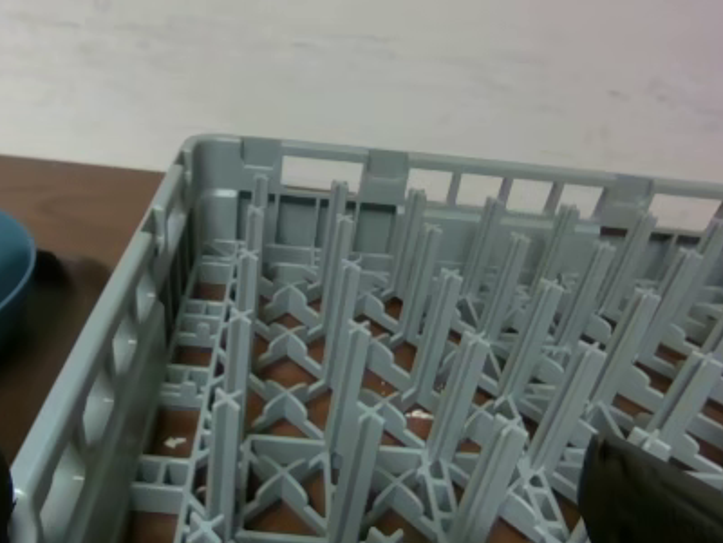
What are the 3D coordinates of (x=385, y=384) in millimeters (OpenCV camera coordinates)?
(14, 70, 370)

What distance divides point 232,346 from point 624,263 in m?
0.321

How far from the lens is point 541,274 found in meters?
0.452

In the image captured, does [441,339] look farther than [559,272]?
No

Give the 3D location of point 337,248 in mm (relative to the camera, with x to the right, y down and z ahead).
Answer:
(-17, -15, 395)

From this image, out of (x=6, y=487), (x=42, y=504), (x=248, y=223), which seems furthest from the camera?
(x=248, y=223)

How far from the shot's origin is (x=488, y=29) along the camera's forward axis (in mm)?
540

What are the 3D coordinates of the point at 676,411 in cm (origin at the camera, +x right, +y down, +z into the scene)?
(17.3, 7.8, 35.0)

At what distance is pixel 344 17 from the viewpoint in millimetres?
525

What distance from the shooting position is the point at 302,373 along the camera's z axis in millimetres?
360

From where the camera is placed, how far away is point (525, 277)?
45.7cm

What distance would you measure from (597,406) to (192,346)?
0.243 m

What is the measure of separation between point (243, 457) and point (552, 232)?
28.0 cm

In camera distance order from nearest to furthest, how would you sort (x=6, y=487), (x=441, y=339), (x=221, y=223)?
(x=6, y=487)
(x=441, y=339)
(x=221, y=223)

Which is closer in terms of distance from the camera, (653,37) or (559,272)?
(559,272)

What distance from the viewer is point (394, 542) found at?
9.81 inches

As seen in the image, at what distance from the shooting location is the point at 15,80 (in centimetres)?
53.0

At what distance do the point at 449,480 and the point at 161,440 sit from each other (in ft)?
0.477

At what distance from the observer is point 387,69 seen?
0.552 meters

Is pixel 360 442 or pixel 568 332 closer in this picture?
pixel 360 442

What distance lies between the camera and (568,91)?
1.879ft

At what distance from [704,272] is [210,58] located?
44.3 centimetres

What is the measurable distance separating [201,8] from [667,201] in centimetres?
45.6
